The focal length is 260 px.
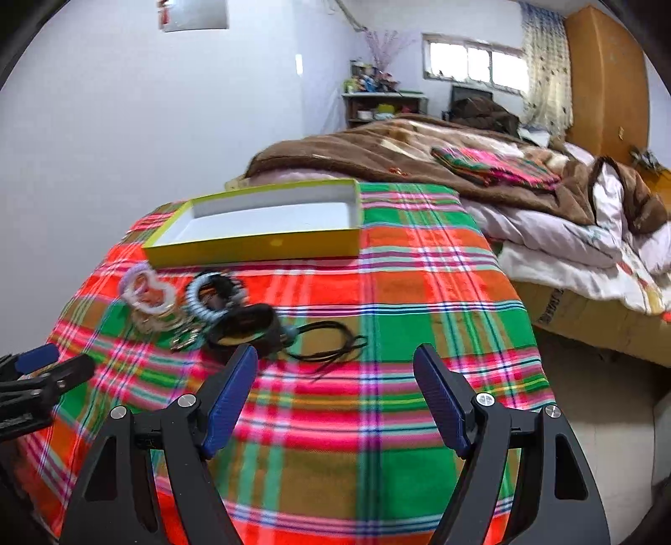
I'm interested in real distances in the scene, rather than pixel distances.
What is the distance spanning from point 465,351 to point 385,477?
10.7 centimetres

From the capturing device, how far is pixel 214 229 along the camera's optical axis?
1.131 ft

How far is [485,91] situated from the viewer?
5.244 ft

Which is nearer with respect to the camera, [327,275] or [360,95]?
[327,275]

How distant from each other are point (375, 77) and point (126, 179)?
2.343 m

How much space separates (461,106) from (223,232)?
2.364 metres

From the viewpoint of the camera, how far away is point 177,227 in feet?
1.133

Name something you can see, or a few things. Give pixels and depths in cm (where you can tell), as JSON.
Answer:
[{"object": "black cord", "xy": [331, 342]}, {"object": "white quilt", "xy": [565, 243]}, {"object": "pale blue spiral tie", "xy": [197, 306]}, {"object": "yellow-green box", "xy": [260, 245], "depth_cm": 25.9}, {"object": "floor", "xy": [607, 398]}, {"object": "dark bracelet", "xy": [245, 325]}]

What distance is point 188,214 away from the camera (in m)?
0.373

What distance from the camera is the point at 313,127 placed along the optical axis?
5.622 feet

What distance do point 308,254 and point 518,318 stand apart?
21.3cm

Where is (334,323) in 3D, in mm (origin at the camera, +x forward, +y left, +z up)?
(201, 0, -33)

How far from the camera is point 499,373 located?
0.487ft

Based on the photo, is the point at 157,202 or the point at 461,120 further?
the point at 461,120

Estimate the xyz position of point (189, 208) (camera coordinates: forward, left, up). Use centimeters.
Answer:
(37.6, 24.3, 12.4)

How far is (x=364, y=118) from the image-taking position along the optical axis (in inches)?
80.68

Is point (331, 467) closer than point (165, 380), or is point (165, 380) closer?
point (331, 467)

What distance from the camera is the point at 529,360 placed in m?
0.148
